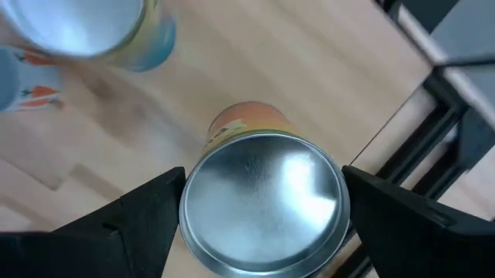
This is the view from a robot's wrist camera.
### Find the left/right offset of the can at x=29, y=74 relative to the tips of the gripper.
Close to 18.9 centimetres to the left.

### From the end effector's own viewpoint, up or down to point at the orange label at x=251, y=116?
The answer is up.

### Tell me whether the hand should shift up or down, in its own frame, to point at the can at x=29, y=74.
In the gripper's own frame, the vertical direction toward the can at x=29, y=74 is up.

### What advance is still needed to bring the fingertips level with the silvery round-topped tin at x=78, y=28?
4.3 centimetres along the approach axis.

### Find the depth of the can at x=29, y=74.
Depth: 20.8 centimetres.

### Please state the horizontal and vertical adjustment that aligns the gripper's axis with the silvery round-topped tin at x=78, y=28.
To center the silvery round-topped tin at x=78, y=28 on the tool axis, the gripper moves 9.5 centimetres to the left and 6.4 centimetres up.

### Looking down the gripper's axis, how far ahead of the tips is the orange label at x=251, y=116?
That'd be 1.4 centimetres.

